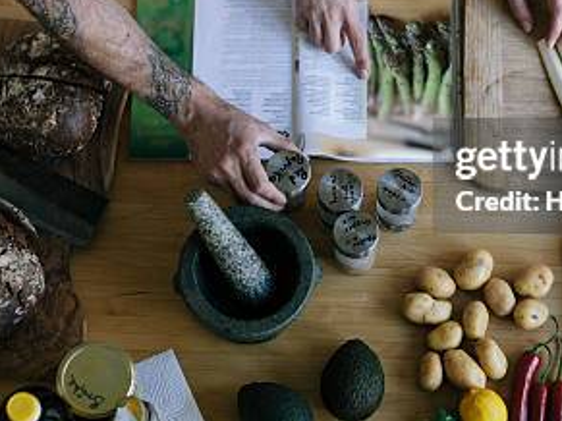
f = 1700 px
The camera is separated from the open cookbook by 2.23 m.
